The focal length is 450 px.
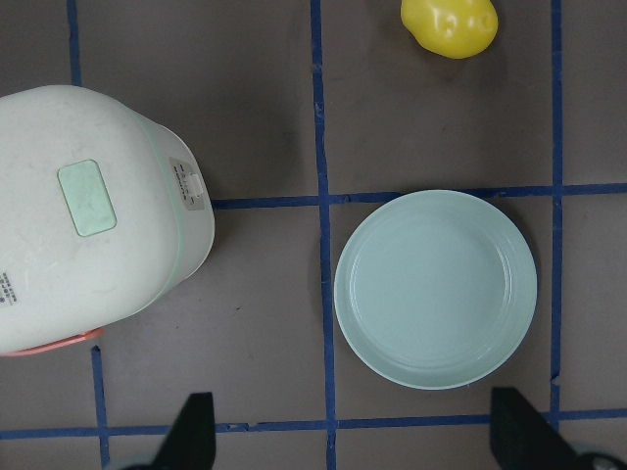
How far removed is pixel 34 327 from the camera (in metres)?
0.295

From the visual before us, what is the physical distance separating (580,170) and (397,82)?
0.208 metres

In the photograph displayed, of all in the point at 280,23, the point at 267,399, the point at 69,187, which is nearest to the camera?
the point at 69,187

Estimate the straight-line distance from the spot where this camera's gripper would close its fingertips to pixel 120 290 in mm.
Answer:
194

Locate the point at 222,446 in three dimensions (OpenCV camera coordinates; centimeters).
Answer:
(-10.5, 23.3, 49.2)

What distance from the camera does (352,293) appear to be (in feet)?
1.521

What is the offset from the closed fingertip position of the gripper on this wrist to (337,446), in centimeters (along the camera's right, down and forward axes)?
(0.9, 17.3, 33.1)

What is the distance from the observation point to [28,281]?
0.286 metres

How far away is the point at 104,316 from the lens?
30.1 cm

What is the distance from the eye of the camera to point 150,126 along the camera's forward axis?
12.68 inches

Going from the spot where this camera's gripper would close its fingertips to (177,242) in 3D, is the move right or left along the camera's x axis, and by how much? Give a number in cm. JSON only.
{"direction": "left", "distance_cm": 10.9}

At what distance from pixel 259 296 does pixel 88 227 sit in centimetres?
22.2

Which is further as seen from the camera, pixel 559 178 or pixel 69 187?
pixel 559 178

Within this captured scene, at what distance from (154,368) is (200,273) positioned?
0.116 m

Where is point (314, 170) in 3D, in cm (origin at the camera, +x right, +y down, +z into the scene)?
(-0.5, -6.3, 46.6)

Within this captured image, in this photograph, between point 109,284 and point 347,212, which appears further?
point 347,212

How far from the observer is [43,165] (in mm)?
281

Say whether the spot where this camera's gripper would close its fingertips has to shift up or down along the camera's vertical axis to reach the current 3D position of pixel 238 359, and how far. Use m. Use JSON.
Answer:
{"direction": "down", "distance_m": 0.077}

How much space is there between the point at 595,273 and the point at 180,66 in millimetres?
478

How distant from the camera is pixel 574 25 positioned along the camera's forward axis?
1.477 feet

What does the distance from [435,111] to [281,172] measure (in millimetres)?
168

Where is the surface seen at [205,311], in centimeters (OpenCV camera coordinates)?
(-12.1, 8.5, 48.0)

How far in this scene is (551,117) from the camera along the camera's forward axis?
0.458m

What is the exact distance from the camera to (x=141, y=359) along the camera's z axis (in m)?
0.485

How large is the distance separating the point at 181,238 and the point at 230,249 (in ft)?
0.515

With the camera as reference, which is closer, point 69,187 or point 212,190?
point 69,187

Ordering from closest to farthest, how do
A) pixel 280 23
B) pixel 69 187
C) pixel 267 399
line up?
1. pixel 69 187
2. pixel 280 23
3. pixel 267 399
